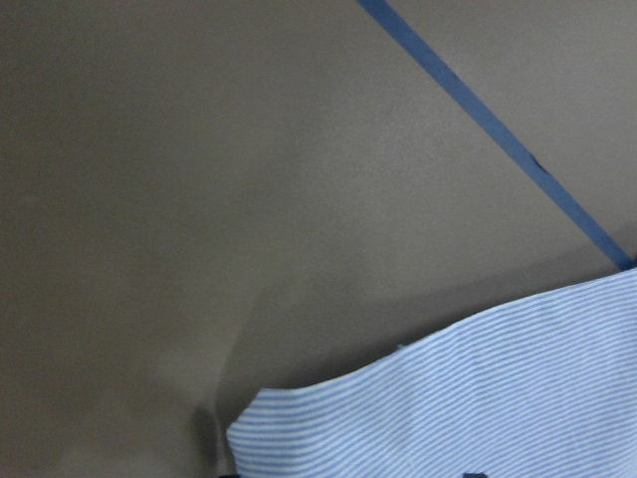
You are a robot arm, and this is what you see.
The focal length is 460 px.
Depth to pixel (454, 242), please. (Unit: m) 0.204 metres
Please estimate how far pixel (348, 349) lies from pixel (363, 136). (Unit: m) 0.084 metres
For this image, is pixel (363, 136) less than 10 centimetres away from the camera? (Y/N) N
